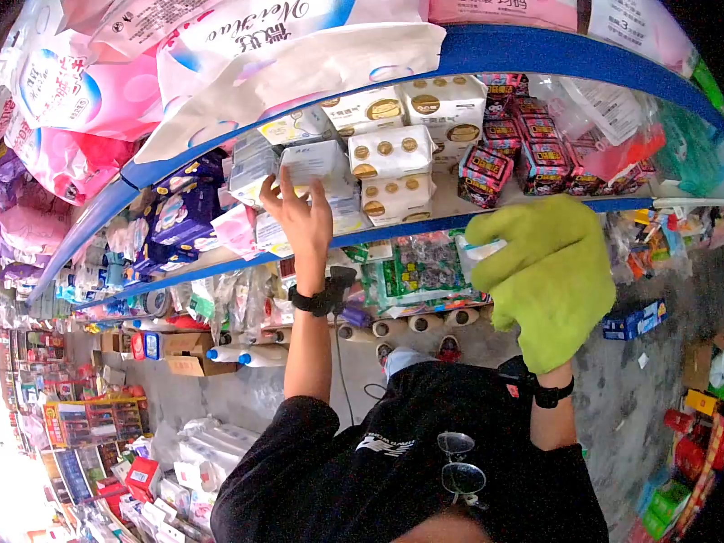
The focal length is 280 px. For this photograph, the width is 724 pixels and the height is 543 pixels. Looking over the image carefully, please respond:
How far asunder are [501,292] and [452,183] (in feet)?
0.754

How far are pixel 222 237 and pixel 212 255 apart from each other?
15.2cm

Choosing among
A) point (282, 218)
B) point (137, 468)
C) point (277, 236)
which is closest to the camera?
point (282, 218)

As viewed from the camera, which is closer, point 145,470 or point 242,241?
point 242,241

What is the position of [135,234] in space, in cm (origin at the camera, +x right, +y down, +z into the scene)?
(-58.6, -10.6, 54.1)

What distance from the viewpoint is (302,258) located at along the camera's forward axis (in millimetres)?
369

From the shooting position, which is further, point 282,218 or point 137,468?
point 137,468

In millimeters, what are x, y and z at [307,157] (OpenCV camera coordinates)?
(-80, -173, 389)

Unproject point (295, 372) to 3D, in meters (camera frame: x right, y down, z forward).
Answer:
(-0.099, 0.152, 0.389)

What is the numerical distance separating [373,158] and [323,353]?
0.286 metres

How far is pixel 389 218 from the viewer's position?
18.45 inches

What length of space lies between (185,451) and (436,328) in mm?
1599

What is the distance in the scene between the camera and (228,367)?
1463mm

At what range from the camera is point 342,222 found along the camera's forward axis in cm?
46.2

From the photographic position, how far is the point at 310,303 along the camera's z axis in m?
0.374

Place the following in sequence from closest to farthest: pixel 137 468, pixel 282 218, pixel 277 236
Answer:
pixel 282 218 < pixel 277 236 < pixel 137 468

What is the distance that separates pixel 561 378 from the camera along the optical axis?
0.248 metres

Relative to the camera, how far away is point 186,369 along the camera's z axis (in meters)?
1.422

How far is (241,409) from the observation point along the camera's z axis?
5.116 feet

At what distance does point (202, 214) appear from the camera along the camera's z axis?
492mm

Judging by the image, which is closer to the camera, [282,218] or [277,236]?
[282,218]

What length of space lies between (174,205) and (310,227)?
367 millimetres

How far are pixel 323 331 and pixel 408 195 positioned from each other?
24.3cm
